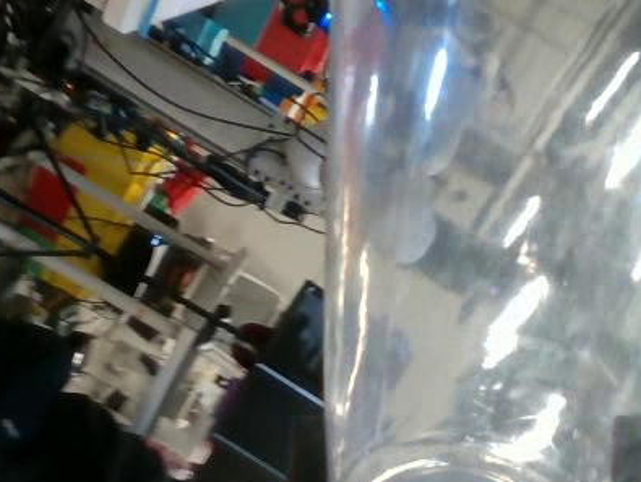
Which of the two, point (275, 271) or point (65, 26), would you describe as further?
point (275, 271)

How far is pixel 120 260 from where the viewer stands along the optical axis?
2705 mm

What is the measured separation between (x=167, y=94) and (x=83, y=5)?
0.220m

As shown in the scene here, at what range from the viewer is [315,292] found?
255.6 centimetres

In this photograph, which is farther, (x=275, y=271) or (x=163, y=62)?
(x=275, y=271)

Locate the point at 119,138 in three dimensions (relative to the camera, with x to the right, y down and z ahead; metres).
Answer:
(-0.455, -0.232, 2.224)

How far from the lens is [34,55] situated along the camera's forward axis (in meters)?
1.823

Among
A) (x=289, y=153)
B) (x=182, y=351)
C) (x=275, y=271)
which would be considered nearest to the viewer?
(x=289, y=153)

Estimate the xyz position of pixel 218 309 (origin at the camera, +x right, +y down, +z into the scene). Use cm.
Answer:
(-25.9, 17.3, 246.7)

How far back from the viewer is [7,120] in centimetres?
229.3

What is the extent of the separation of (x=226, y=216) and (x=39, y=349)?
235.9 cm

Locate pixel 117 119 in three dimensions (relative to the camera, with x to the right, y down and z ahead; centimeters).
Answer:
(-40.9, -24.6, 198.5)

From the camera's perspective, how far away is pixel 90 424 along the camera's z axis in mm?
2177

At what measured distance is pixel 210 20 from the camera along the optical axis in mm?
2402

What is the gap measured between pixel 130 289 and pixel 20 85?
3.145 feet

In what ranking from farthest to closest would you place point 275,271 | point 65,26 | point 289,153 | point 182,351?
1. point 275,271
2. point 182,351
3. point 65,26
4. point 289,153

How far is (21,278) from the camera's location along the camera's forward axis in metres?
2.461

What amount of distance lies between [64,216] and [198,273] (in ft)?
1.419

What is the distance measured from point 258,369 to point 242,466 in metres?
0.331

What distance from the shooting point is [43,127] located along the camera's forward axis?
2295 millimetres

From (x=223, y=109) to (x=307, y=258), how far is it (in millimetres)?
2874

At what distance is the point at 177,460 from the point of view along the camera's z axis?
285.9cm
